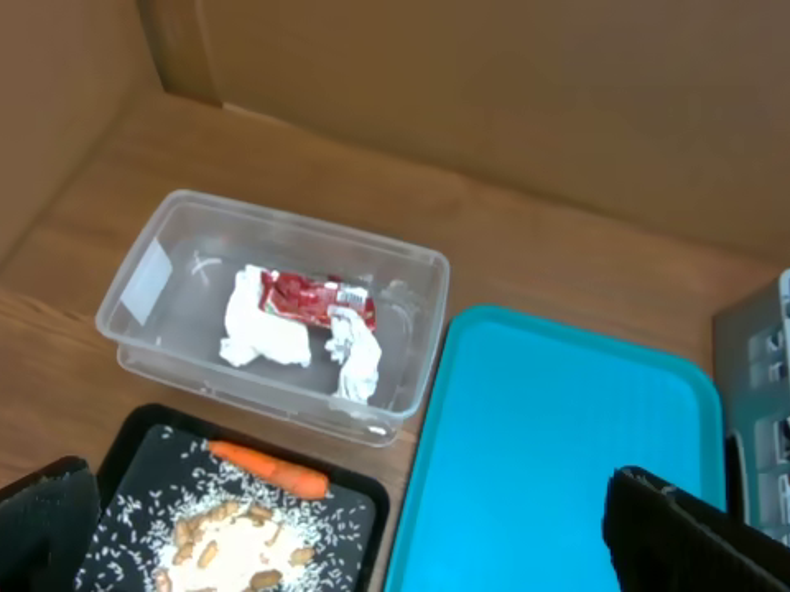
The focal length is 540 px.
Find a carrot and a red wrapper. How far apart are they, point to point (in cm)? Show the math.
Carrot: pixel (293, 477), depth ≈ 50.9 cm
Red wrapper: pixel (297, 298), depth ≈ 58.7 cm
Difference across the image ≈ 17.1 cm
Depth difference = 58.7 - 50.9 = 7.8 cm
Total distance = sqrt(difference across the image^2 + depth difference^2) = sqrt(17.1^2 + 7.8^2) = 18.8 cm
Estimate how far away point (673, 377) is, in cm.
60.5
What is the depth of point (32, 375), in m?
0.579
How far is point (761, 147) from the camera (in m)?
0.567
